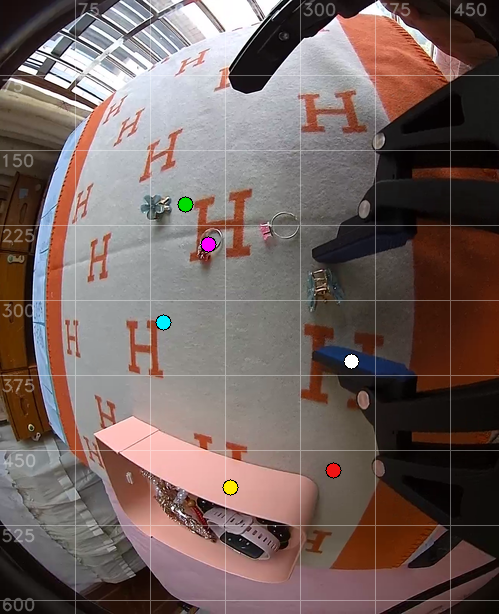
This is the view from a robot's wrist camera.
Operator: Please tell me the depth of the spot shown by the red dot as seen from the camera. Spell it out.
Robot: thirteen centimetres
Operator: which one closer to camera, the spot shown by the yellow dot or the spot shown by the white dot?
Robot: the spot shown by the white dot
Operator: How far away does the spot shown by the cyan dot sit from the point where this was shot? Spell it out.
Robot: seventeen centimetres
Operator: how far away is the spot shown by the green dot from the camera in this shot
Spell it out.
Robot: sixteen centimetres
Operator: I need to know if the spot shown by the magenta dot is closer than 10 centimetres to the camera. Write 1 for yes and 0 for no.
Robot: 0
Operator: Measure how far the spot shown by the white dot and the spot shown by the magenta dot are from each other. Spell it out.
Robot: eleven centimetres
